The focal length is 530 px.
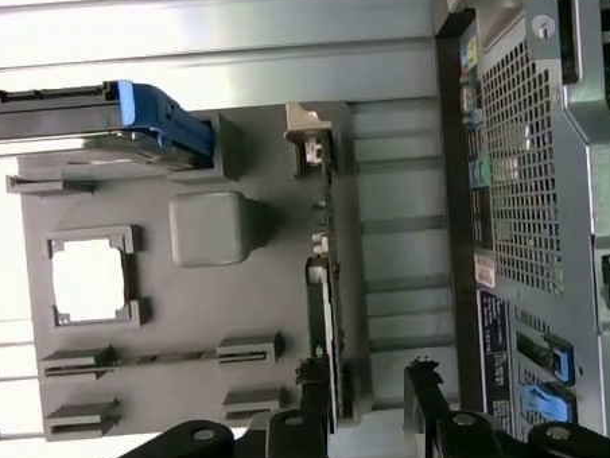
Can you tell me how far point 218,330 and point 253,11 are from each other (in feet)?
0.690

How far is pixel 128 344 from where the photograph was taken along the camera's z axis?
351 millimetres

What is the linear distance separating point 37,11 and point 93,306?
0.656 ft

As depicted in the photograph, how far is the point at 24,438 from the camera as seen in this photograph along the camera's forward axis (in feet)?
1.214

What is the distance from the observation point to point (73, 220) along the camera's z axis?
0.350 metres

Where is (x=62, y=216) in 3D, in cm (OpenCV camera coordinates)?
(-15.6, -0.8, 35.1)

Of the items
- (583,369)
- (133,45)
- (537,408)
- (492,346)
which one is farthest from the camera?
(133,45)

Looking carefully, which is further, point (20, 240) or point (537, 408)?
point (20, 240)

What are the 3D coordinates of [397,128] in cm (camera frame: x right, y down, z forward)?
(6.1, -6.6, 34.6)

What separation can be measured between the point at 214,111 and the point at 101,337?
0.164 m

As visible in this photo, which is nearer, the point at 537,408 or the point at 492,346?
the point at 537,408

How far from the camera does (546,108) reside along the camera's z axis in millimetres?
209

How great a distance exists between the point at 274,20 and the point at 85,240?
0.185 m

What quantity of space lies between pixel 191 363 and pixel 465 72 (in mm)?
245

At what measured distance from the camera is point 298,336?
1.146 feet

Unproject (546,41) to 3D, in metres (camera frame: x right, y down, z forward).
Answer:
(0.090, -0.071, 0.192)

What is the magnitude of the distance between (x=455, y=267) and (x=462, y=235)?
0.069ft

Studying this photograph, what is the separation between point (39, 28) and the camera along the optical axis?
36.0cm

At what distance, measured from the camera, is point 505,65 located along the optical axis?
0.826ft

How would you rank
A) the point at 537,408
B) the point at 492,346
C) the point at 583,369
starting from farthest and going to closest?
1. the point at 492,346
2. the point at 537,408
3. the point at 583,369

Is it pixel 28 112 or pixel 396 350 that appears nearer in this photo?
pixel 28 112

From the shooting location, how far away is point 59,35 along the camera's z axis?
359mm

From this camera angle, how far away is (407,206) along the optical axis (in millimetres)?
348
